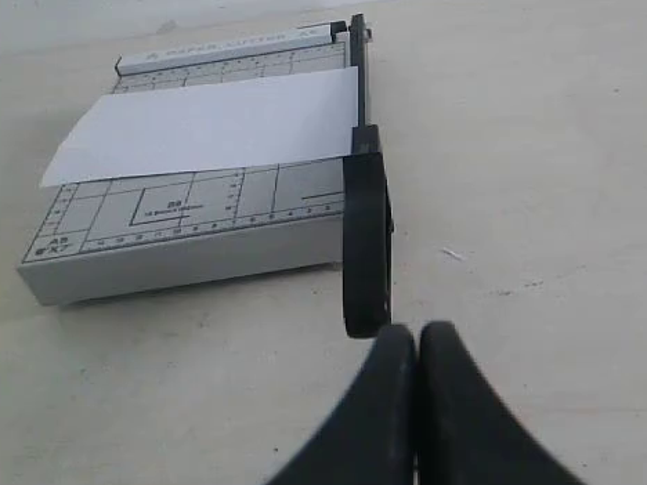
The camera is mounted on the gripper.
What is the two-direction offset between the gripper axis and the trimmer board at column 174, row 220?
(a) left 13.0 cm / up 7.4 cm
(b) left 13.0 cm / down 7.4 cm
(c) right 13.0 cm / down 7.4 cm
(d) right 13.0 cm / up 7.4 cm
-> b
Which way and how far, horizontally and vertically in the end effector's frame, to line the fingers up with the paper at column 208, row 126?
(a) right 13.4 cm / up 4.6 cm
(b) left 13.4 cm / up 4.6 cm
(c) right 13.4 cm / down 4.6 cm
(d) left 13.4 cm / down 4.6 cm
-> d
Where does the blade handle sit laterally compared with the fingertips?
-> left 1.9 cm
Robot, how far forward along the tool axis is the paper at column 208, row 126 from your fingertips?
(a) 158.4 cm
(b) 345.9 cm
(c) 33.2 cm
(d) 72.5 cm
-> c
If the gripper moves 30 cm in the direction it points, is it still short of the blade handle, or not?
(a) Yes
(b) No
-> b
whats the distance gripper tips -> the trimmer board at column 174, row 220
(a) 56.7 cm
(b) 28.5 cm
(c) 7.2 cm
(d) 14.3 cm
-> b
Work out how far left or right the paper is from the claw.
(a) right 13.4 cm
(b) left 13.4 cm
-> b
